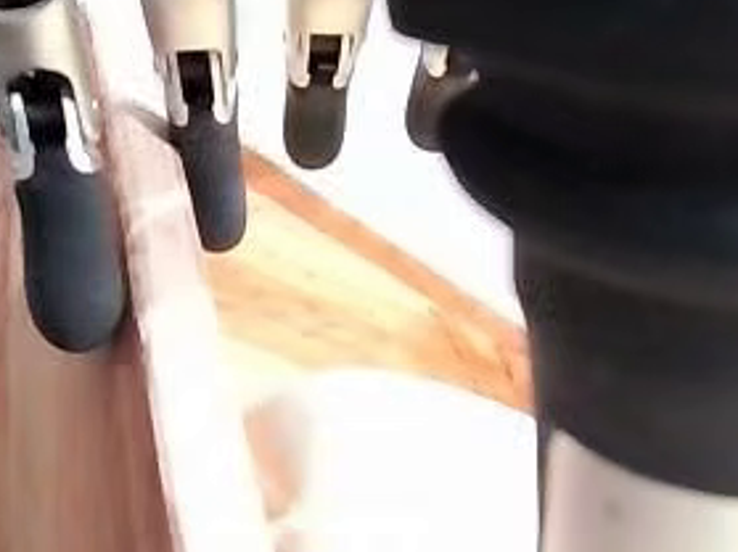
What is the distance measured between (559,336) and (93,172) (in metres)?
0.07

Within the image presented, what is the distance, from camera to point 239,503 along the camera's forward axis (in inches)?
3.86

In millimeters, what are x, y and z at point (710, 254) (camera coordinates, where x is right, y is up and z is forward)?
(22, 1, 56)

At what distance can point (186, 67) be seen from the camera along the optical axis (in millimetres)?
137

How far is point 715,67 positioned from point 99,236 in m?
0.09

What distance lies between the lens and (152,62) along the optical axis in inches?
5.80

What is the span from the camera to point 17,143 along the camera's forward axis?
4.18 inches

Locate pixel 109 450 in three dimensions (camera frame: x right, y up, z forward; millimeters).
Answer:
(-35, -24, 104)

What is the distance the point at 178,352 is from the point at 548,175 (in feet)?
0.22

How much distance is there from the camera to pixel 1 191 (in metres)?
0.15

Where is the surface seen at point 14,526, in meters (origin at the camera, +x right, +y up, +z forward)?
(-0.052, -0.037, 0.111)

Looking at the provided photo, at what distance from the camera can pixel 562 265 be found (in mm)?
63

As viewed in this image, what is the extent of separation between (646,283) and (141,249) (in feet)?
0.27

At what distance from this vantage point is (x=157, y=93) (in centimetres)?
14.4

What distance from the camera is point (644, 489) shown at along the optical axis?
6.8 cm

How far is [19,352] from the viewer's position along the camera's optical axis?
5.00 inches
